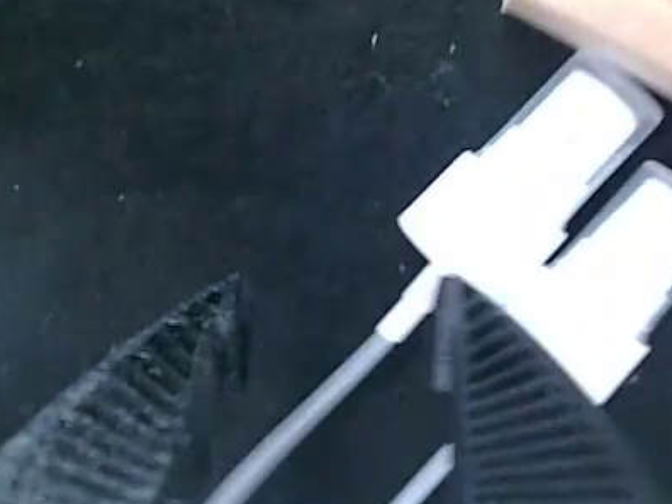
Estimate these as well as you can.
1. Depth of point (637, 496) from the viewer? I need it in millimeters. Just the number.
89
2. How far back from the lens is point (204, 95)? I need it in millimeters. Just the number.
145
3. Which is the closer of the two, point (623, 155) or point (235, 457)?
point (623, 155)
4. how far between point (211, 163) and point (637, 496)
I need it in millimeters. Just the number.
94
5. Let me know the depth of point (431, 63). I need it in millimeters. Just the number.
137
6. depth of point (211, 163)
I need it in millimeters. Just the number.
149
